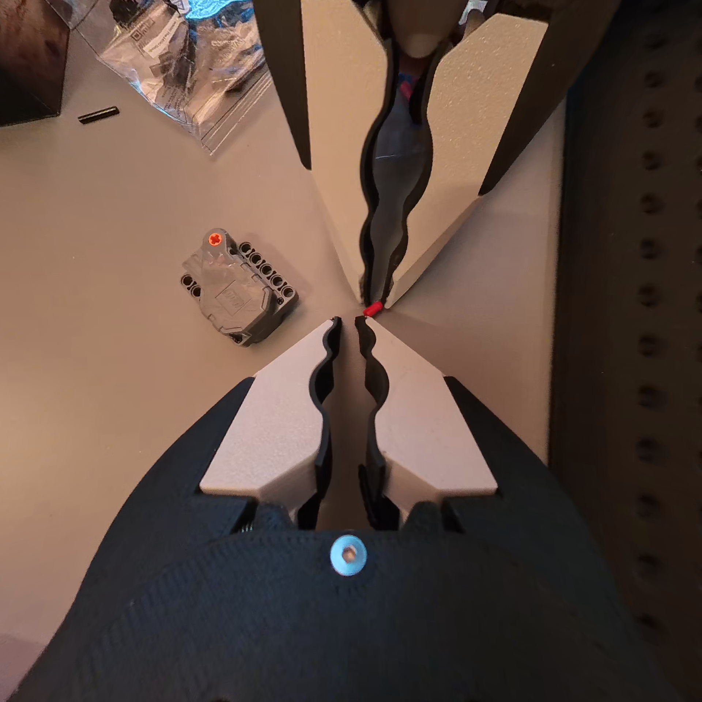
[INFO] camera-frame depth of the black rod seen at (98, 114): 0.178 metres
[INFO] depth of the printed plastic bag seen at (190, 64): 0.174 metres
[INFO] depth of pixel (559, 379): 0.140 metres
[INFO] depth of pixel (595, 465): 0.124 metres
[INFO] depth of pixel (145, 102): 0.180 metres
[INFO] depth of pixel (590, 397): 0.130 metres
